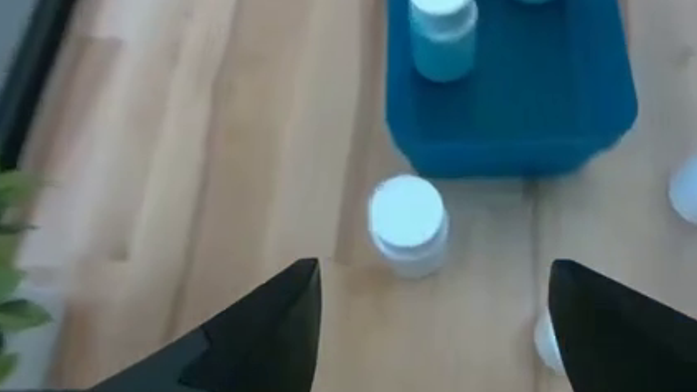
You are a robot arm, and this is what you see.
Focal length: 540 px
Q: The teal basket near <539, 111> is where the round cap near <407, 214> has to end up. Which way does it move, left or right?
A: right
Q: Down or up in the picture: which way must the teal basket near <539, 111> go to end up at the round cap near <407, 214>?
A: down
Q: Looking at this image, is the round cap near <407, 214> too wide for a gripper whose fingers open to 0.02 m? Yes or no?
A: Yes
